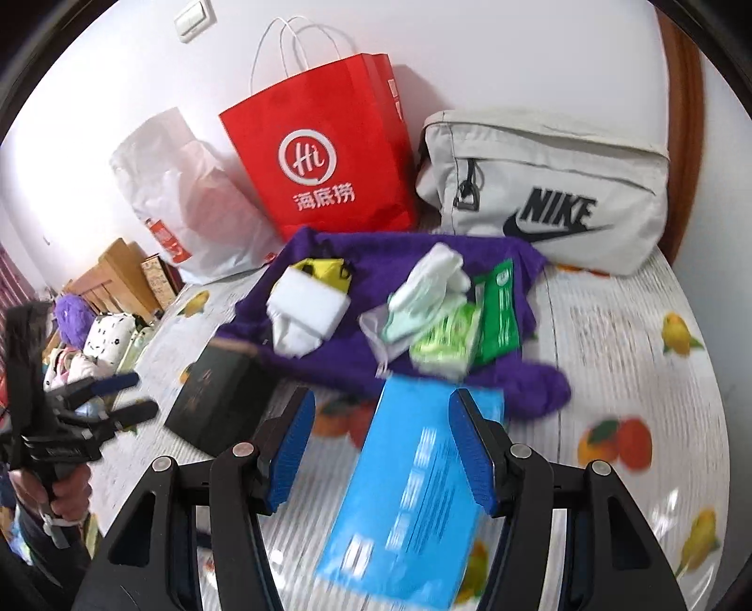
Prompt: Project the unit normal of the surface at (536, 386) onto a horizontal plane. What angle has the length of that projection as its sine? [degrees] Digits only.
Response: 38

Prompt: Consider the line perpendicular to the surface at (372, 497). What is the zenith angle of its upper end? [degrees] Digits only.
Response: 6

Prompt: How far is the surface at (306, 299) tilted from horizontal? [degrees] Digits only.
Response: 36

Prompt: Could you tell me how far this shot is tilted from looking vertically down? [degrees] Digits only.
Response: 46

